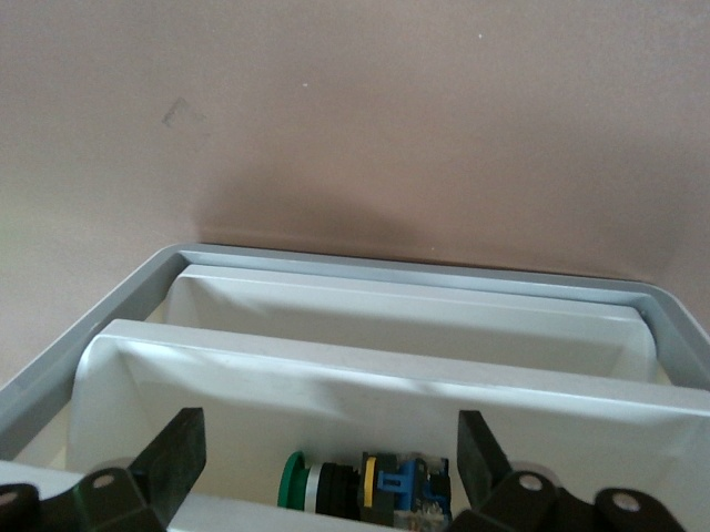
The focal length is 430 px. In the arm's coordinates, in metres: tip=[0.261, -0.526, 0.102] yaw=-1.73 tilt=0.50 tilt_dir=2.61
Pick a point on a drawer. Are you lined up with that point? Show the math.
Drawer: at (366, 378)
Where the gripper would land: (342, 395)
Offset right in the image ≈ 0.011 m
Offset up in the image ≈ 0.014 m
Image right, in the arm's axes = (cos(yaw), sin(yaw)) = (cos(-1.73), sin(-1.73)) = (-0.159, -0.987)
Image up, in the arm's axes = (-sin(yaw), cos(yaw)) = (0.987, -0.159)
Move = offset right * image right + offset up * image up = 0.011 * (-0.159, -0.987) + 0.014 * (0.987, -0.159) = (0.012, -0.013) m
Goal = tip + move = (0.261, -0.526) + (0.012, -0.013) = (0.273, -0.539) m
Length of the move = sqrt(0.012^2 + (-0.013)^2) = 0.018 m
Lined up (within 0.02 m)? 0.018 < 0.02, so yes
